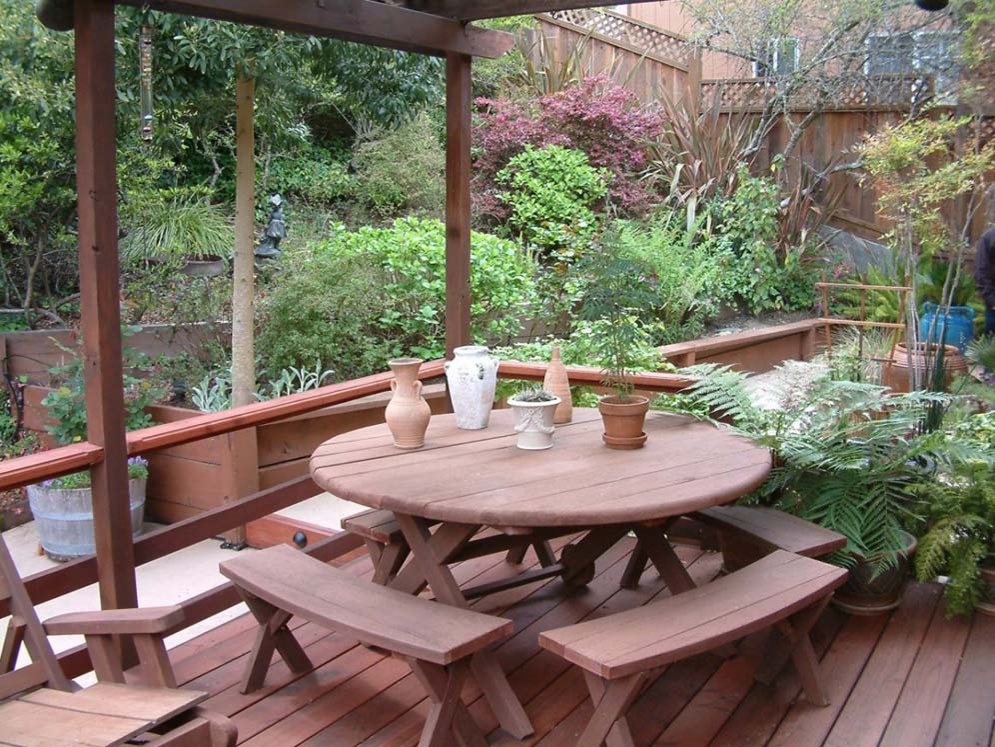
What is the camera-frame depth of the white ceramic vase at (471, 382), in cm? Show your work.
Edges: (471, 344), (471, 430)
Physical span across the line of sight ≈ 25.7 cm
Span in the image = 430 - 344 = 86 px
Focal length ≈ 950 px
Distance = focal length × physical span / span in the image = 950 × 25.7 / 86 = 283.9 cm
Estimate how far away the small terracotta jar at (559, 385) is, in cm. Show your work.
Edges: (553, 347), (566, 424)
Physical span across the line of sight ≈ 24.4 cm
Span in the image = √((566 - 553)² + (424 - 347)²) = 78 px
Distance = focal length × physical span / span in the image = 950 × 24.4 / 78 = 297.2 cm
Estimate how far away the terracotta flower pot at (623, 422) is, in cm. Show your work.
Edges: (624, 396), (624, 449)
Physical span across the line of sight ≈ 15.3 cm
Span in the image = 449 - 396 = 53 px
Distance = focal length × physical span / span in the image = 950 × 15.3 / 53 = 274.2 cm
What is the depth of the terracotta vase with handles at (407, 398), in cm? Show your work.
Edges: (408, 357), (407, 448)
Physical span across the line of sight ≈ 26.2 cm
Span in the image = √((408 - 407)² + (448 - 357)²) = 91 px
Distance = focal length × physical span / span in the image = 950 × 26.2 / 91 = 273.5 cm
